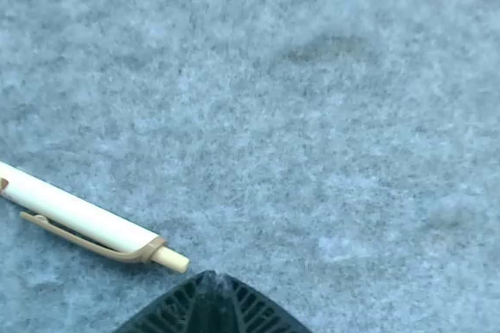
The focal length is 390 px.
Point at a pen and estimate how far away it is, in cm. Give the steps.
Pixel: (78, 218)
Edges: (57, 234), (75, 196)
Apparent size = √((75 - 57)² + (234 - 196)²) = 42 px
Real size ≈ 1.4 cm
Distance = focal length × real size / apparent size = 390 × 1.4 / 42 = 13.0 cm
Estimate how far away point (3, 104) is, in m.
0.14
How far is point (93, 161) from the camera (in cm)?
14.1
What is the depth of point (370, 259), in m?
0.14
